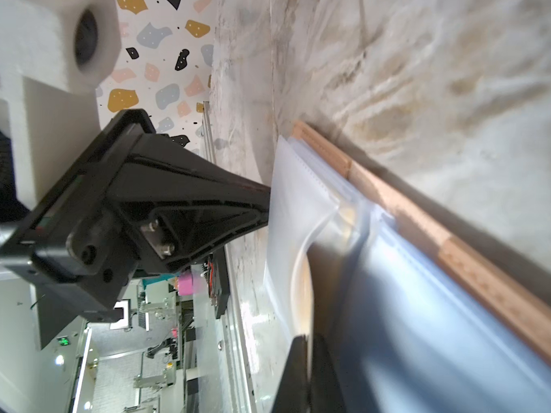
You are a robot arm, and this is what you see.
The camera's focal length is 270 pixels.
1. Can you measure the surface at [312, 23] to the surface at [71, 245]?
13.6 centimeters
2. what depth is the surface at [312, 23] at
13.0 centimeters
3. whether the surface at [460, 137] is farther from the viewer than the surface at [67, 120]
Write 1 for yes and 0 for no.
0
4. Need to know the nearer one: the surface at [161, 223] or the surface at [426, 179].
the surface at [426, 179]
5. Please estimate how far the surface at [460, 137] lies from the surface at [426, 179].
1.3 centimeters
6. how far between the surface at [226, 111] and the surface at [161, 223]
24.2 centimeters
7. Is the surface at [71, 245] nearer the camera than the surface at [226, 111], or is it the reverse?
the surface at [71, 245]
